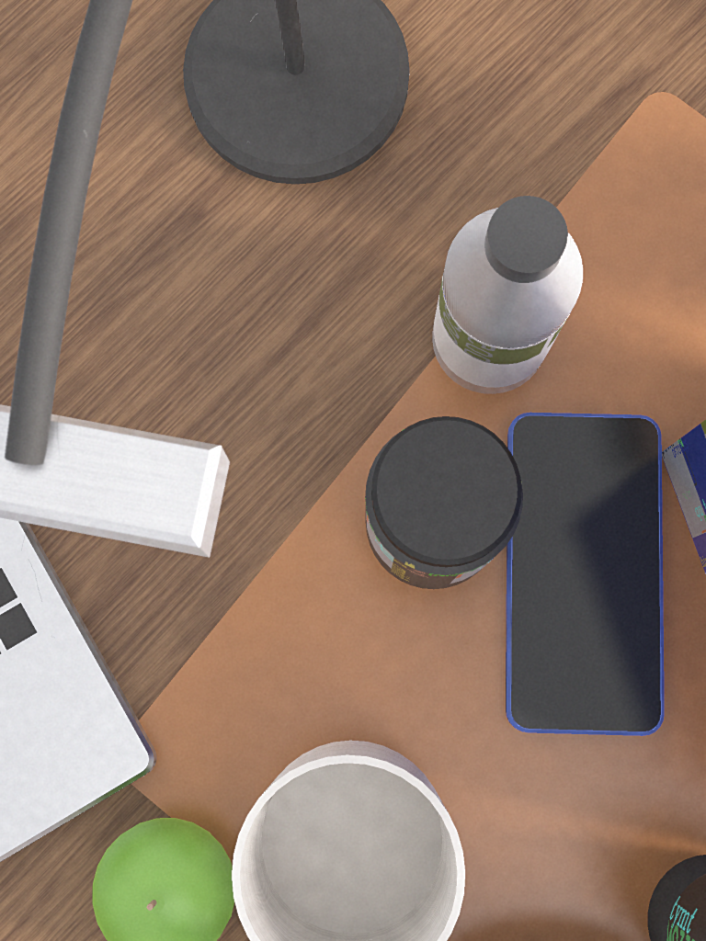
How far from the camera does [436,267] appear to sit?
64.5cm

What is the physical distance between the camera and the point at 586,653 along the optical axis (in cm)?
60.6

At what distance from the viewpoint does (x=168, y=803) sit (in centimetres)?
60.6

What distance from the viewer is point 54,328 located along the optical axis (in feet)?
0.992

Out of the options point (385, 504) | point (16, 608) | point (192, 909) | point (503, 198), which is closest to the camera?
point (385, 504)

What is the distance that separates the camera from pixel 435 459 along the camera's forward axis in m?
0.508

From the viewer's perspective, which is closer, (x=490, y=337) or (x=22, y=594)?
(x=490, y=337)

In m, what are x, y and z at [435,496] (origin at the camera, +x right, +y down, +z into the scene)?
(0.032, 0.010, 0.506)

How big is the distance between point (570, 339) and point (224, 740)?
0.834 feet

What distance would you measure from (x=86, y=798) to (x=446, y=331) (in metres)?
0.267

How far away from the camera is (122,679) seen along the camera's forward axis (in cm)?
61.6

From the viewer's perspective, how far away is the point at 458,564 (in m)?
0.507

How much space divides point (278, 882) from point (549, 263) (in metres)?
0.307

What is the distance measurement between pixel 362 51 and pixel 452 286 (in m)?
0.179

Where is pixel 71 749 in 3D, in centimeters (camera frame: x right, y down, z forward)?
(-12.9, 12.8, 59.9)

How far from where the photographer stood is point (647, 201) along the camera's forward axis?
64.8 cm

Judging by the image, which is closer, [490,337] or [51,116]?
[490,337]

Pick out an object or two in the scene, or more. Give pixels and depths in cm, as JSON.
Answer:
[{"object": "bottle", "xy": [506, 295], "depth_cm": 50.9}]
